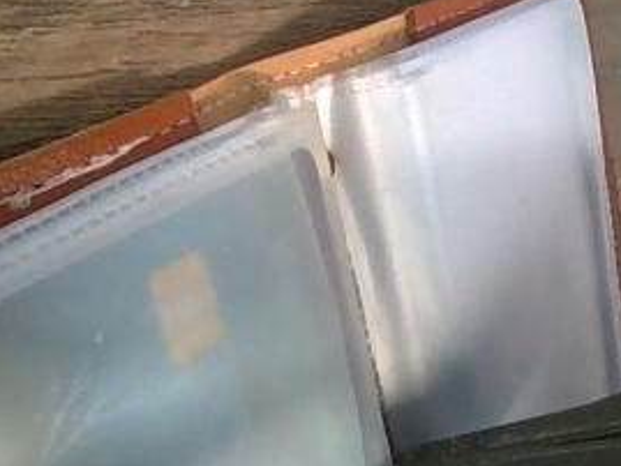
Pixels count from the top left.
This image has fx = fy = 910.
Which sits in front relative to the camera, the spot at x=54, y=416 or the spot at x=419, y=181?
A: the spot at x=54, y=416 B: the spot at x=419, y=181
A
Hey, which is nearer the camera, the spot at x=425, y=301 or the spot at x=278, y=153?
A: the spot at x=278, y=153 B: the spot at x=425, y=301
A
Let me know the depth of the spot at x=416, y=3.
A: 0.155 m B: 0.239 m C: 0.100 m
A
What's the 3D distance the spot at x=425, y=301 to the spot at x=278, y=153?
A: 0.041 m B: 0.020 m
A
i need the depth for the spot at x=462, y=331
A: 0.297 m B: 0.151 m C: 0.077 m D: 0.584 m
B
